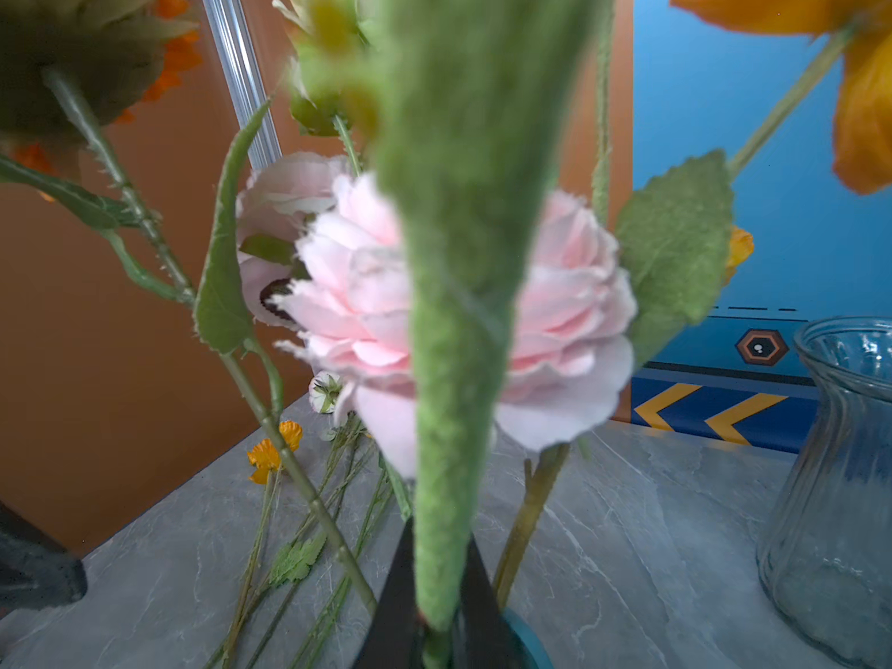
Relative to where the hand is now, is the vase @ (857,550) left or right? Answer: right
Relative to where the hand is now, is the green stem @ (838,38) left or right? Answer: right
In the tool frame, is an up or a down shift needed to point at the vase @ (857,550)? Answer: down
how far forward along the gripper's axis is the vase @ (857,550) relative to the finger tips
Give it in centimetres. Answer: 10.0
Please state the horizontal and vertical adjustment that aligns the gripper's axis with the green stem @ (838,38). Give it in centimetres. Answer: right by 9.3, then up by 10.0
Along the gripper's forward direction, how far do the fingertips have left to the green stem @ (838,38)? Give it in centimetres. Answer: 4.2
